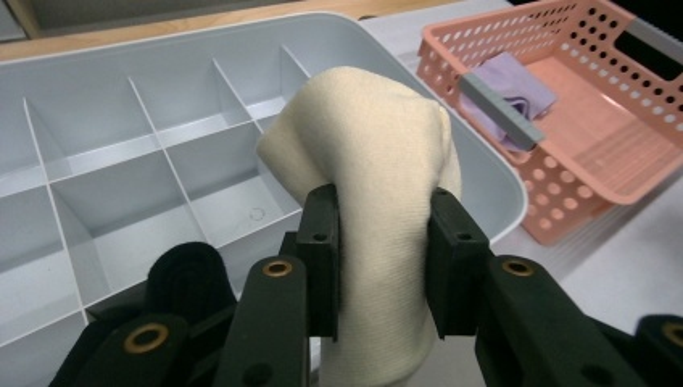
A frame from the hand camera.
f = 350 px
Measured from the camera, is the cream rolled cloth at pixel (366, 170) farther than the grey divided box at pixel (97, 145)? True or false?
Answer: false
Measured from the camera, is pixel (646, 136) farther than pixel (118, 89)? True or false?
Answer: true
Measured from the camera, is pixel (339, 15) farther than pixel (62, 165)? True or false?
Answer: true
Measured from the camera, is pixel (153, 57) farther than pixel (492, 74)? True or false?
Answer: false
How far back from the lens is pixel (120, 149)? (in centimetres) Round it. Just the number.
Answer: 27
